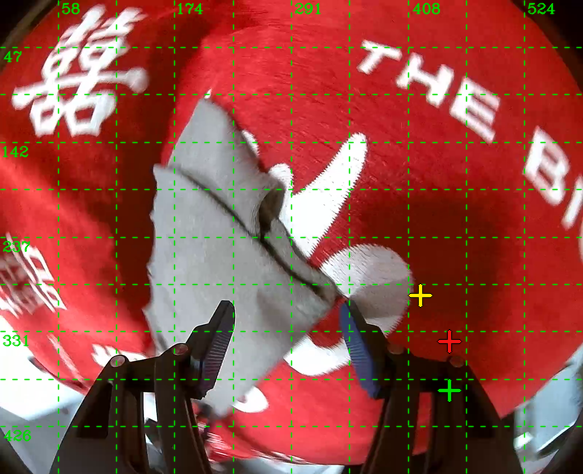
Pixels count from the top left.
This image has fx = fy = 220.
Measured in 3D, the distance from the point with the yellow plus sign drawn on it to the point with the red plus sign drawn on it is 3.9cm.
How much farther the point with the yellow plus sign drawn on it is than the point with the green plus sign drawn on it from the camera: 6.3cm.
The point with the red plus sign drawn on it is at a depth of 10.2cm.
